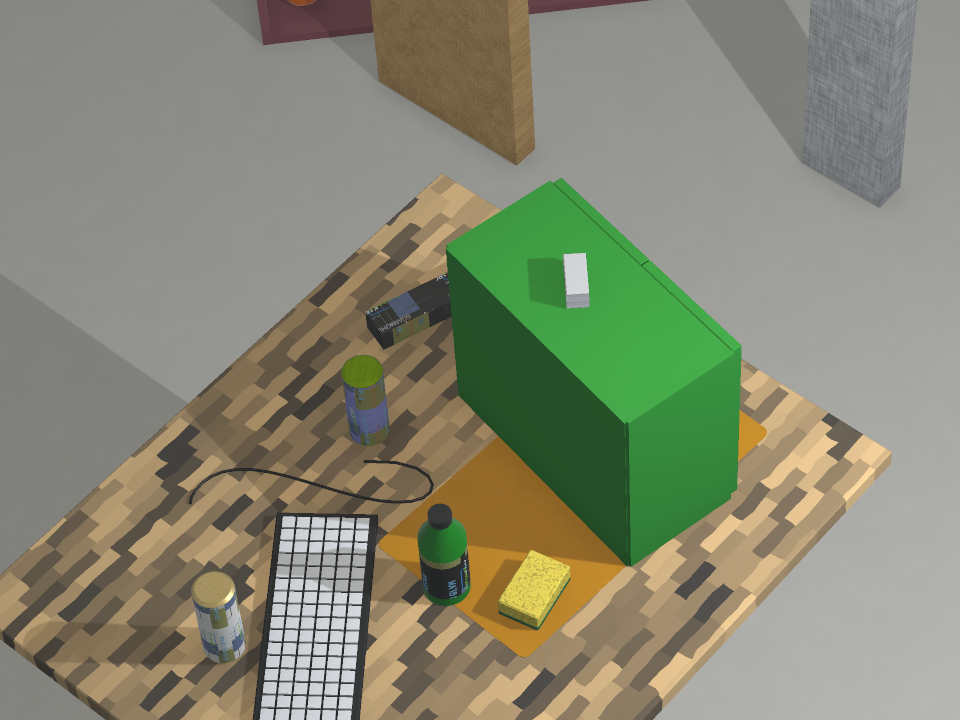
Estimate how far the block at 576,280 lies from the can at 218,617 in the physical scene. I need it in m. 0.60
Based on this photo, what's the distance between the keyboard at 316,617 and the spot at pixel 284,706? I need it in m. 0.13
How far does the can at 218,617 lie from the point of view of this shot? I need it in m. 3.80
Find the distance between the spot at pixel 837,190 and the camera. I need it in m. 5.38
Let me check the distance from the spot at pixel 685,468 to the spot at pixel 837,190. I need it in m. 1.61
